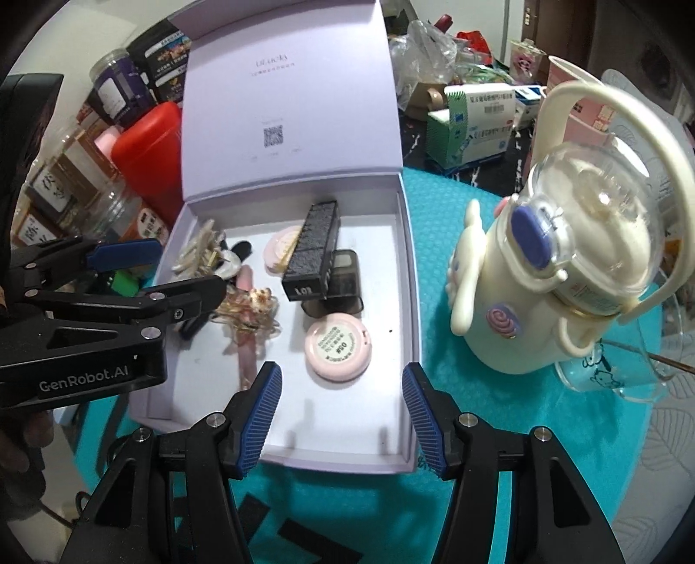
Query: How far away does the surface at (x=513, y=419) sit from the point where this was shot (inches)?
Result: About 6.5 in from the camera.
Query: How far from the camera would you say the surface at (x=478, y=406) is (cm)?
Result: I'd say 17.5 cm.
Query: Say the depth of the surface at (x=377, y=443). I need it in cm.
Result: Somewhere near 17.5 cm.
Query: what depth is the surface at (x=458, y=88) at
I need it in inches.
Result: Close to 7.4 in.
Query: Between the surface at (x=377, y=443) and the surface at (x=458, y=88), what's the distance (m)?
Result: About 0.330 m.
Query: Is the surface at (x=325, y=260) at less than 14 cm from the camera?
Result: no
